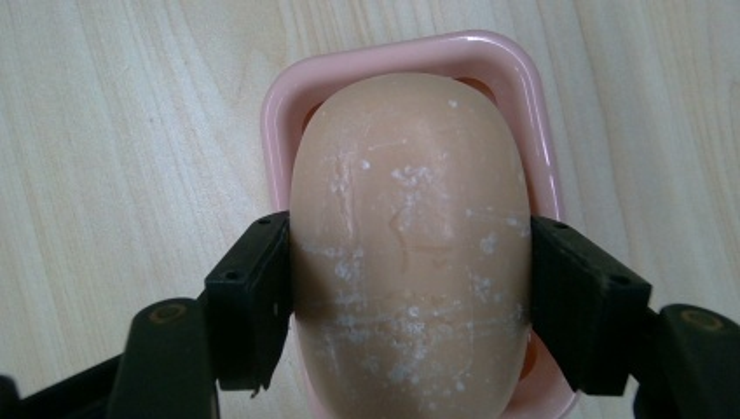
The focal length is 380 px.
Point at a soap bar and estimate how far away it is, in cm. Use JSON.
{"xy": [412, 241], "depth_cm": 7.1}
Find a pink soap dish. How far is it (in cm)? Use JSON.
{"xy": [477, 56], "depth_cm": 11.4}
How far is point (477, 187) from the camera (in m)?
0.074
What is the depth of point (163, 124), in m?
0.147
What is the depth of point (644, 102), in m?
0.145
